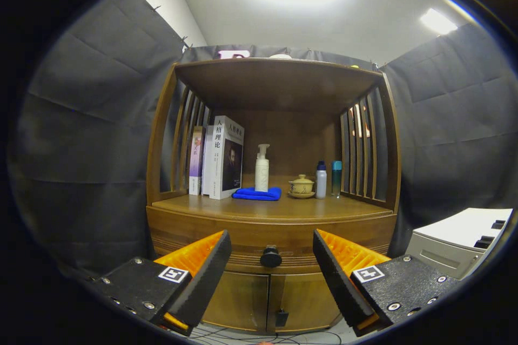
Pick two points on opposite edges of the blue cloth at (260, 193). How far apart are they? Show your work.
Physical size ≈ 13.9 cm
Edges: (233, 193), (281, 193)
Size in pixels = 281 - 233 = 48 px
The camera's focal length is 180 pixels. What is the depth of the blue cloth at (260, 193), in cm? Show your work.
Depth = focal length × physical size / size in pixels = 180 × 13.9 / 48 = 52.1 cm
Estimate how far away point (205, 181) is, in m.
0.489
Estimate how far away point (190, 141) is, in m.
0.502
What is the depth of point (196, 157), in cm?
49.6
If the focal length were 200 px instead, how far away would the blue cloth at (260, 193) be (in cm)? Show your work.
Depth = focal length × physical size / size in pixels = 200 × 13.9 / 48 = 57.9 cm
